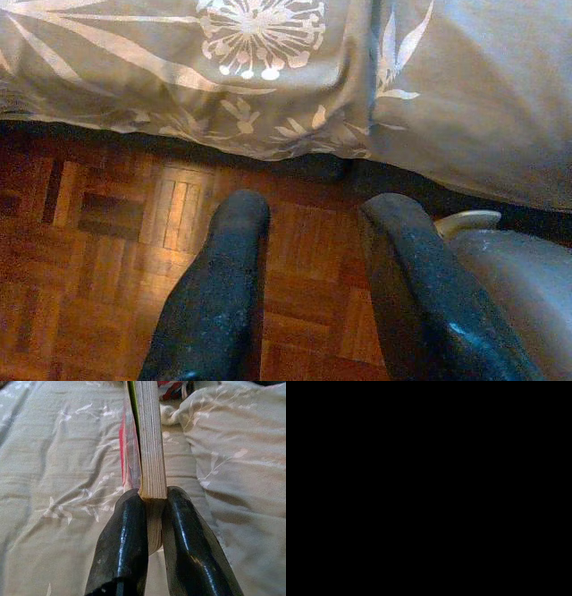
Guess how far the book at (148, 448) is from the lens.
8.7 cm
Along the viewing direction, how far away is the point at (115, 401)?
60.1 cm
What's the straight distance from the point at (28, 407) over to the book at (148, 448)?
66.7 cm
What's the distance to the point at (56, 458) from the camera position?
44.5 cm
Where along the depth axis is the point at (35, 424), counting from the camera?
52.4 cm
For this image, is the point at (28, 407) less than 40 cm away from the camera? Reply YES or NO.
NO
